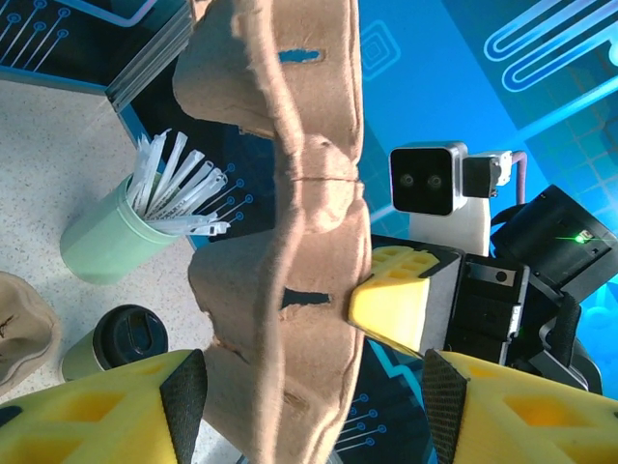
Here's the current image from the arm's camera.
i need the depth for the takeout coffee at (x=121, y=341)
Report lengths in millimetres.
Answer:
404 millimetres
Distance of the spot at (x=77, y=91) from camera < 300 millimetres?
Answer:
no
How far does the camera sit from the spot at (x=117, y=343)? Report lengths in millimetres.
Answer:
400 millimetres
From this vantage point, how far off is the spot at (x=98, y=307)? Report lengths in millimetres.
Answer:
529 millimetres
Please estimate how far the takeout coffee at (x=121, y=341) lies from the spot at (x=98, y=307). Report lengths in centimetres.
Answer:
15.7 centimetres
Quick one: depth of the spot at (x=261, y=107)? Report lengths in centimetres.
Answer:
11.1 centimetres
